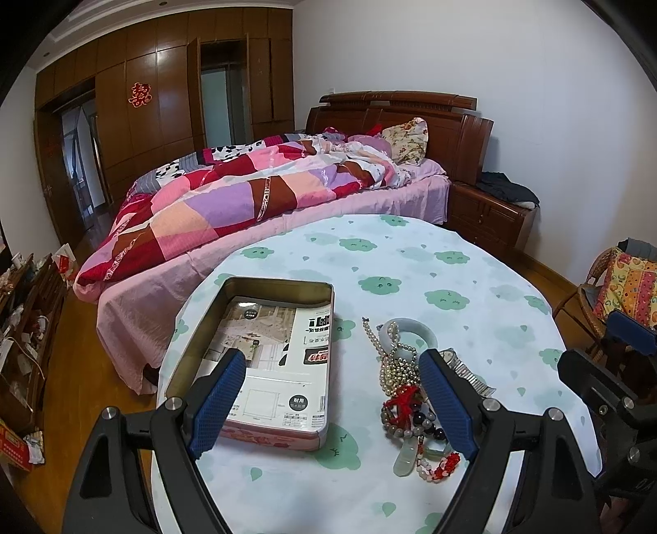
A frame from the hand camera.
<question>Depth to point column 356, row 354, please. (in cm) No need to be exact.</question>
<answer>29 cm</answer>
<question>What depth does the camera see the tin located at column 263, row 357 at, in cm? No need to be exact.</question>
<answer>28 cm</answer>
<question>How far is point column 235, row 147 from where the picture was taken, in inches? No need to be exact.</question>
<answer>74 in</answer>
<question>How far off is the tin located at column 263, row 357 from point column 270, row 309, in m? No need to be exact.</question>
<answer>0.08 m</answer>
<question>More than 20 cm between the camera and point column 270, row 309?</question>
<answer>yep</answer>
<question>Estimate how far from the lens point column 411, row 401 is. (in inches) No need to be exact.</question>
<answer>8 in</answer>
